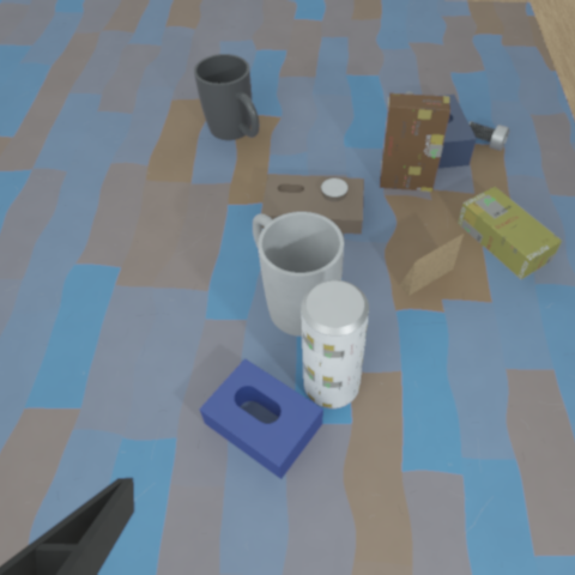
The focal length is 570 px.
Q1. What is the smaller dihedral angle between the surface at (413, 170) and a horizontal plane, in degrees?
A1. 90°

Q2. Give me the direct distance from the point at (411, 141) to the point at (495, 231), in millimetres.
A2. 140 millimetres

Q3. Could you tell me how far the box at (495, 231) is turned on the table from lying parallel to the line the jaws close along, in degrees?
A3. 55°

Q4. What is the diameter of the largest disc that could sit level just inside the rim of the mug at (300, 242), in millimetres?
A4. 72 millimetres

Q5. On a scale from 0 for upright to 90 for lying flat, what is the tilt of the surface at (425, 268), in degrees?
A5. 0°

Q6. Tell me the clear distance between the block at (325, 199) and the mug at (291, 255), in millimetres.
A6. 54 millimetres

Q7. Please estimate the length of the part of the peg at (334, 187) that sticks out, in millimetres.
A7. 9 millimetres

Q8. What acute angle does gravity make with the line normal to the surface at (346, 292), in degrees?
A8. 1°

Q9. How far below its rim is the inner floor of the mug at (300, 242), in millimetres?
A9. 95 millimetres

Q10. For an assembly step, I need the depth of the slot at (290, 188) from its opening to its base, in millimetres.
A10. 7 millimetres

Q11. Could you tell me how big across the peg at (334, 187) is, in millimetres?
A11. 30 millimetres

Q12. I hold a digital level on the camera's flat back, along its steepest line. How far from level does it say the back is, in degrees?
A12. 37°

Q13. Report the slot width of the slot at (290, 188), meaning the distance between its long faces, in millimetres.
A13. 15 millimetres

